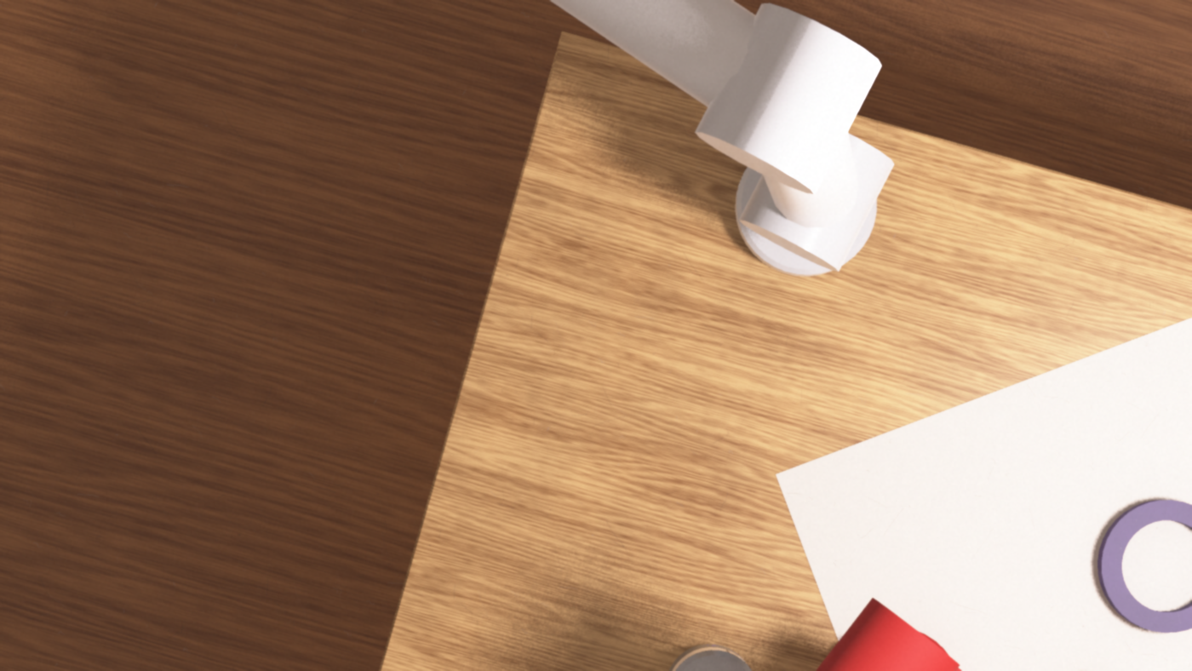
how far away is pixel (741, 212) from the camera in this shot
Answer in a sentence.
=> The camera is separated from pixel (741, 212) by 2.94 metres.
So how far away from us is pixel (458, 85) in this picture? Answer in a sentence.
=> In this image, the depth of pixel (458, 85) is roughly 3.65 metres.
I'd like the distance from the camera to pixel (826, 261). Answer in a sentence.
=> Pixel (826, 261) is at a depth of 2.78 metres.
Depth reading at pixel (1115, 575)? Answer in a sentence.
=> Relative to the camera, pixel (1115, 575) sits at a depth of 2.94 metres.
